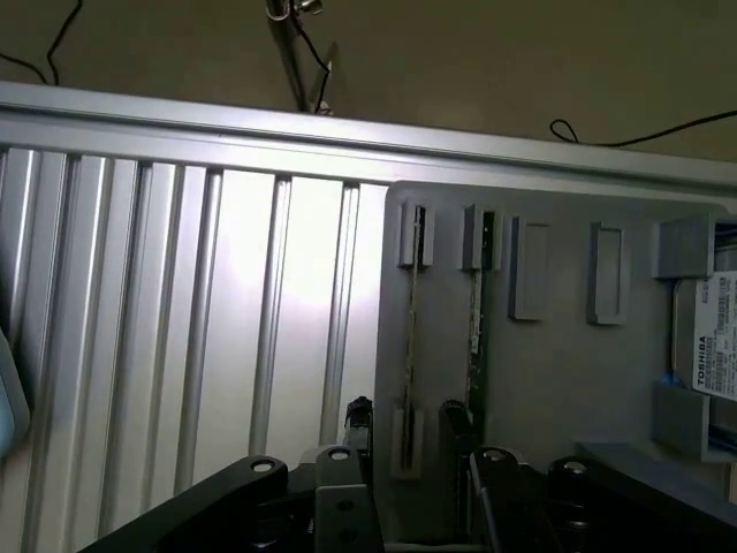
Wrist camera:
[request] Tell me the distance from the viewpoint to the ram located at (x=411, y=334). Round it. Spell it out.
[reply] twenty-five centimetres
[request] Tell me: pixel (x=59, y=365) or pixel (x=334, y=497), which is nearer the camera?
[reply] pixel (x=334, y=497)
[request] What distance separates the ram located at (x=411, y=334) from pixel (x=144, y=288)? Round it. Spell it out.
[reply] fifteen centimetres
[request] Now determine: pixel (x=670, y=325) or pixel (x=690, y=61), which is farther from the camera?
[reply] pixel (x=690, y=61)
